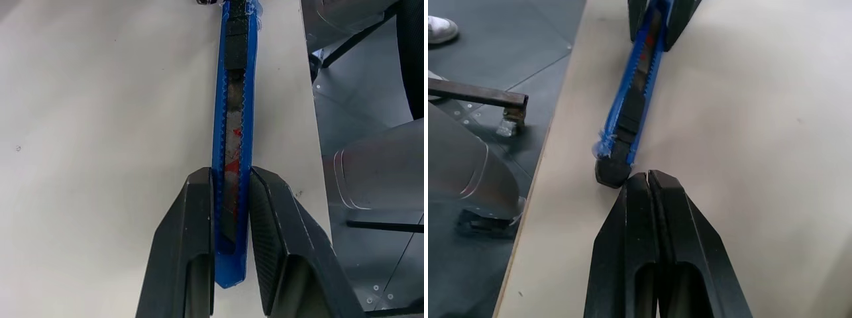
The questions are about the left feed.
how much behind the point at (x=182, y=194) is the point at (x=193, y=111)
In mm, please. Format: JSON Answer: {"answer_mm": 40}
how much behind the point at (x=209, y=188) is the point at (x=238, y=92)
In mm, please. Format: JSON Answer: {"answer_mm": 23}
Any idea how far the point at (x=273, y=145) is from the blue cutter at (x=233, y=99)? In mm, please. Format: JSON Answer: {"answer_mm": 27}
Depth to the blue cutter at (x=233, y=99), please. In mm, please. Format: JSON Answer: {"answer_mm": 101}
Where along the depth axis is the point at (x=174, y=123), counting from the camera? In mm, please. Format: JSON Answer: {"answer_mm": 115}
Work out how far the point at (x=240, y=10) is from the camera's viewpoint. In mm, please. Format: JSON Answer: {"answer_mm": 107}
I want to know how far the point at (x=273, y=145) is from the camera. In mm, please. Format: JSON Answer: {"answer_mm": 111}
